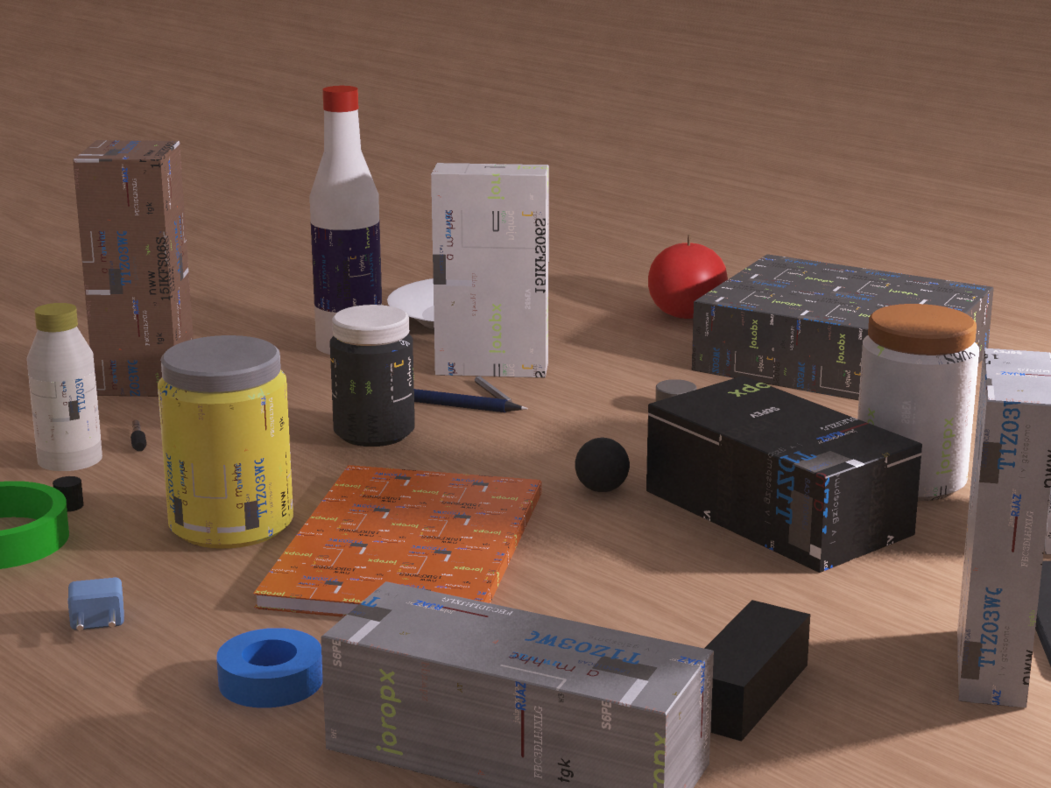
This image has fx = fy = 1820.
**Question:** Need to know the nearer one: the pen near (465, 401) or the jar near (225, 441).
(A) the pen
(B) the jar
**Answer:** B

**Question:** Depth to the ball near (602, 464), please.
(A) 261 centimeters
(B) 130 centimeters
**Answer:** B

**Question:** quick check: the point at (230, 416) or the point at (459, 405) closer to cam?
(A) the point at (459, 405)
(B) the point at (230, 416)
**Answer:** B

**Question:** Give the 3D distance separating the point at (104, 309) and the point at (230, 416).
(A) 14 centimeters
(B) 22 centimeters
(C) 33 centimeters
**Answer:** C

